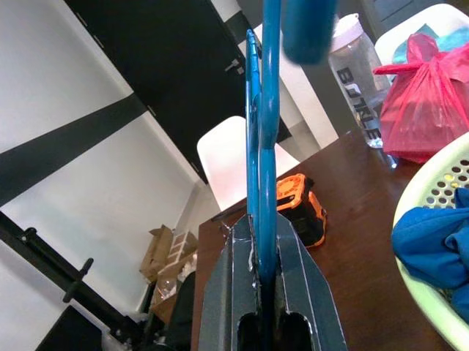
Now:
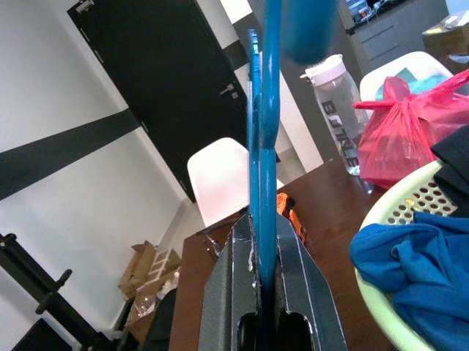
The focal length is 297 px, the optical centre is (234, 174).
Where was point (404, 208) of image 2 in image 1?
[443, 184]
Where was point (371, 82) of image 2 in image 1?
[386, 44]
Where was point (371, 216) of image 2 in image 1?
[407, 196]
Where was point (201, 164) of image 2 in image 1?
[211, 145]
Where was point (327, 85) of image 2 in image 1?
[343, 51]
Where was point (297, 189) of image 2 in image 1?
[313, 167]
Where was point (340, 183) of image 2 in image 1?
[360, 158]
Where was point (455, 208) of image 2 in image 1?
out of view
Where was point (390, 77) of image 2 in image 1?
[414, 35]
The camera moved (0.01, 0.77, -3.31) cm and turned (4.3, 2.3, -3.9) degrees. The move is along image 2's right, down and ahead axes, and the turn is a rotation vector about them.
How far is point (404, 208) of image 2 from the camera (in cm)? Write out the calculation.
In image 1: (443, 184)
Lens distortion: small
Without the rotation = (443, 184) rotated by (-4.3, -2.3, 3.9) degrees = (425, 219)
Shift in x = 425 - 404 = 21 px
Pixels from centre = 425 - 234 = 191 px
Depth = (focal length * move right - pixels from centre * move ahead) / shift = (297 * 0.01 - 191 * (-3.31)) / 21 = (2.97 - (-632.21)) / 21 = 635.18 / 21 = 30.2 cm
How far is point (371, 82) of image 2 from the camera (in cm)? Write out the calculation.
In image 1: (386, 44)
Lens distortion: small
Without the rotation = (386, 44) rotated by (-4.3, -2.3, 3.9) degrees = (375, 82)
Shift in x = 375 - 371 = 4 px, too small to triangulate
Depth ~ 109.7 cm
